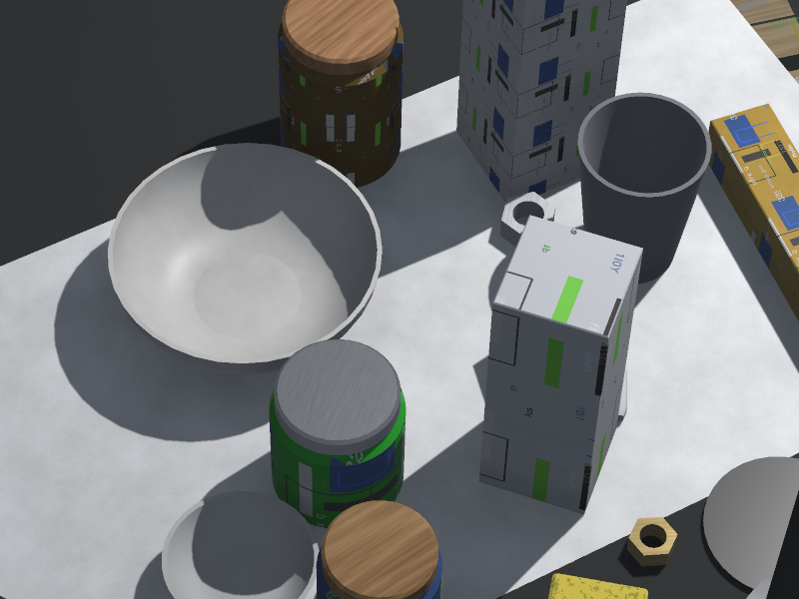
Distance, the cup at pixel column 642, row 162 to the jar at pixel column 337, row 429, in m? No need to be exact. Just the number.
=> 0.3
0.96 m — is the jar at pixel column 337, row 429 closer than that to the camera?
=> No.
Estimate how far from the lens the cup at pixel column 642, row 162 is. Give it in m. No need to be exact. Just the number.
=> 1.8
Depth estimate for the box at pixel column 557, row 362, please. Give it in m. No need to be exact. Just the number.
=> 1.5
How much distance separates the camera from the nut at pixel column 522, row 210, in m? No need to be exact. Just the number.
=> 1.8
In this picture, how far from the camera is the spot at column 751, row 161, in m? No need to be exact. Just the number.
=> 1.8
How far does the camera sit from the spot at column 354, row 102, in m? No need to be exact. Just the number.
=> 1.7
Along the viewing direction, how far away is the spot at column 574, row 177, in m? No need to be exact. Just the number.
=> 1.8
